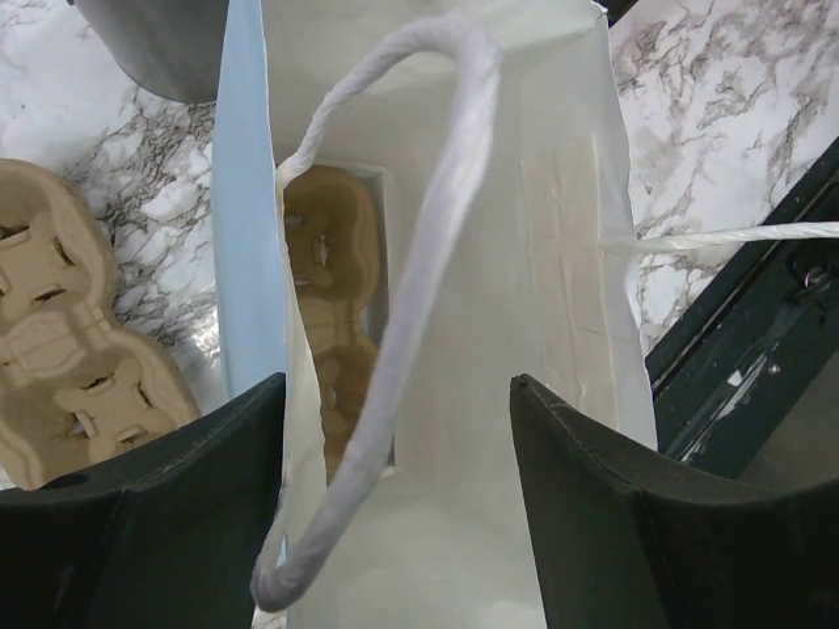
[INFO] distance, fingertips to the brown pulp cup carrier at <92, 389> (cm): 29.0
